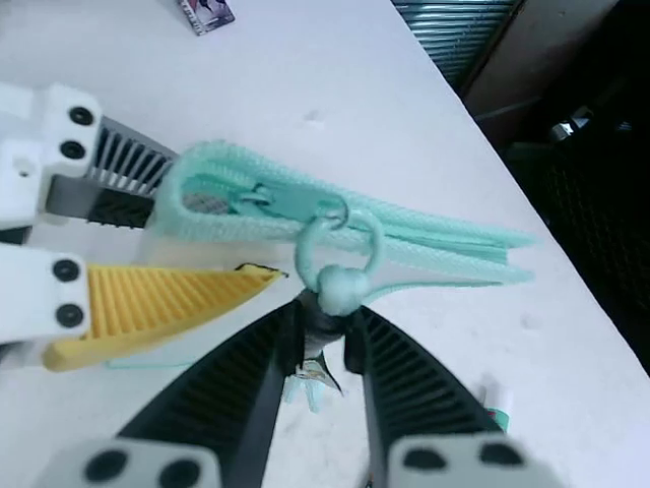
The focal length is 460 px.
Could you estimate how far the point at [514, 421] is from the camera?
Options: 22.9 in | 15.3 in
15.3 in
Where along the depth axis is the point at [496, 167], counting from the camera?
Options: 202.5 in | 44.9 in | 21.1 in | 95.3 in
21.1 in
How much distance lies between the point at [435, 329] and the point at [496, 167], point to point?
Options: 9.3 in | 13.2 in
9.3 in
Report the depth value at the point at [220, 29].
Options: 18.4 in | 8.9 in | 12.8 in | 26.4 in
18.4 in
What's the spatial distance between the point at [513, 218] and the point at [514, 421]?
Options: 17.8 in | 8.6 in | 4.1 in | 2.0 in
8.6 in
